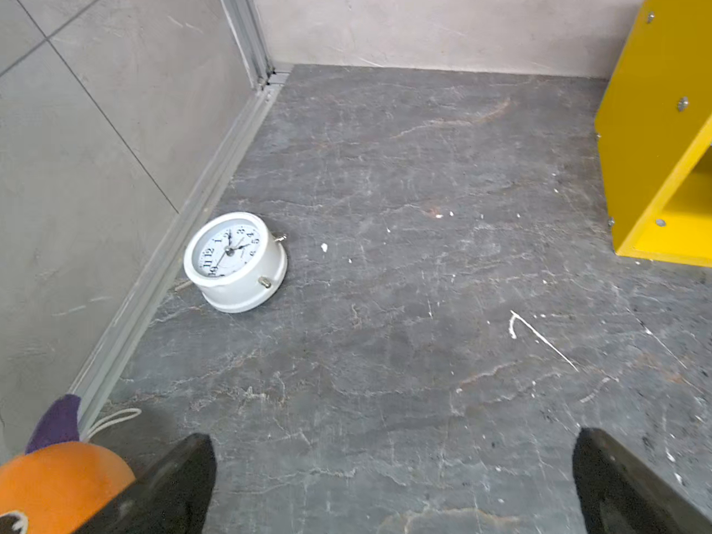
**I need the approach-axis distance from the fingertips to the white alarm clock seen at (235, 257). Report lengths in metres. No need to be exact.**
0.25 m.

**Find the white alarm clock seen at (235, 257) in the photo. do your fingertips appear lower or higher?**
Lower.

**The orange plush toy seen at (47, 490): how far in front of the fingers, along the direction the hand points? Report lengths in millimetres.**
70 mm.

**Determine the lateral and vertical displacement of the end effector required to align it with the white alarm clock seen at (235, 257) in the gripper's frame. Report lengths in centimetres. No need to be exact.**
Left: 15 cm, then down: 8 cm.

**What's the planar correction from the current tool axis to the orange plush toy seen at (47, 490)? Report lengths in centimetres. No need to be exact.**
Left: 19 cm, then down: 12 cm.

